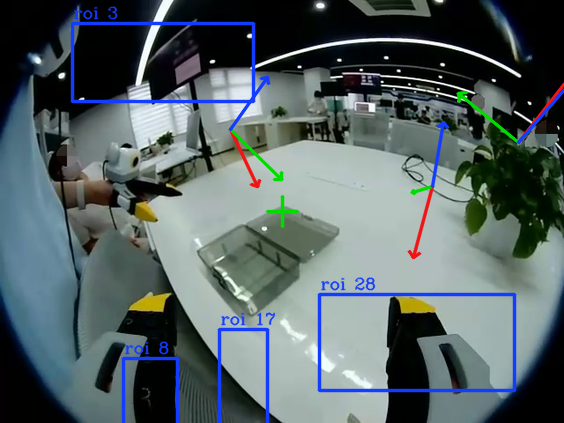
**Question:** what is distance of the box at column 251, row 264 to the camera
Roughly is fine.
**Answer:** 34 cm

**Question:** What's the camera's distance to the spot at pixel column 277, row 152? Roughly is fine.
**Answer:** 109 cm

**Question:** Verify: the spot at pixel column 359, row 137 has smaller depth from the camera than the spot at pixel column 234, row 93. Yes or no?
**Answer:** Yes

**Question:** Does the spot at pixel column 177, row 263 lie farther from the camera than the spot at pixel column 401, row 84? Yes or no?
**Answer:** No

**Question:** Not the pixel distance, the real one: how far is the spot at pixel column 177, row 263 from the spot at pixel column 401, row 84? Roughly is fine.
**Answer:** 706 cm

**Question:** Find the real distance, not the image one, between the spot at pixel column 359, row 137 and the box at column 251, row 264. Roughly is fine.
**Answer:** 205 cm

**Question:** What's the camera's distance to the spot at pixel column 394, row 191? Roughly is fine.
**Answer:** 53 cm

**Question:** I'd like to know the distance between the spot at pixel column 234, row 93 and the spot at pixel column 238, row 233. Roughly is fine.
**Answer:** 546 cm

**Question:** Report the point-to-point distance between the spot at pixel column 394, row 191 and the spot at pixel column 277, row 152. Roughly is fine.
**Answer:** 75 cm

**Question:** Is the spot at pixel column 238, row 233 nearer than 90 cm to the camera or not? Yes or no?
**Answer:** Yes

